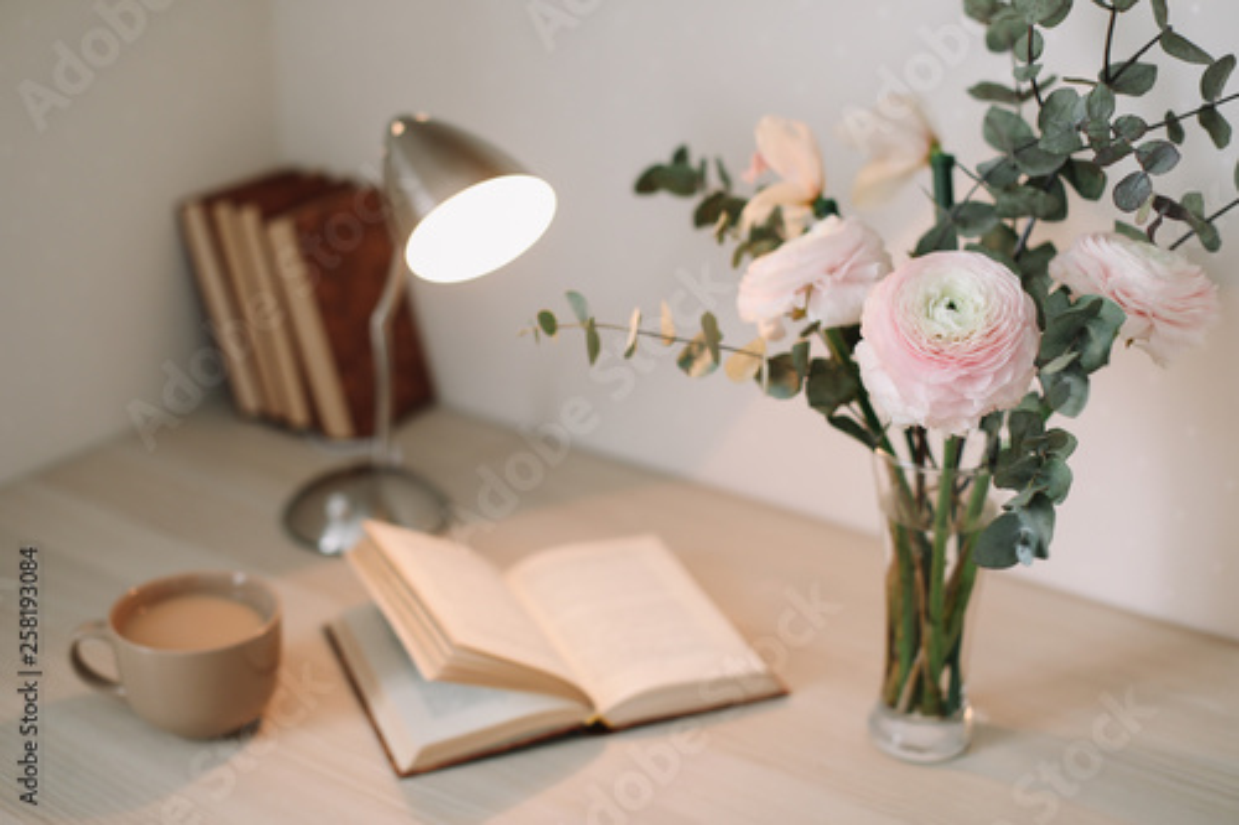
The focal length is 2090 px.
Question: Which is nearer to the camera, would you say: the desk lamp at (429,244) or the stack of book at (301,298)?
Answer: the desk lamp

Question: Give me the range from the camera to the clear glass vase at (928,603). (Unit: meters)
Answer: 1.18 m

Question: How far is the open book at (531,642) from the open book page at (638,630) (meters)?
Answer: 0.08 m

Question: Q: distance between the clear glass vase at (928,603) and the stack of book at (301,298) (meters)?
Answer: 0.54 m

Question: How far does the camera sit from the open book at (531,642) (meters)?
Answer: 1.24 m

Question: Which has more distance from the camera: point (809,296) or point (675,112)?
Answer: point (675,112)

